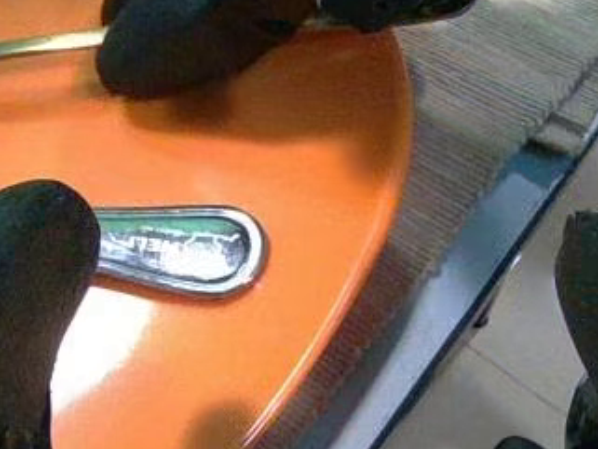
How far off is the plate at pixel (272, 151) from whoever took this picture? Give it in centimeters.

About 17.1cm.

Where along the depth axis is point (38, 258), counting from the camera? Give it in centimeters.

About 8.1cm.

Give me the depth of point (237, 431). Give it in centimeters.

About 14.7cm.

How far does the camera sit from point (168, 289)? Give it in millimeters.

About 159mm.

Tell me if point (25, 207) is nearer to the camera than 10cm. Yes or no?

Yes.

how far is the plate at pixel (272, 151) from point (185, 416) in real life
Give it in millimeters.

About 60mm.

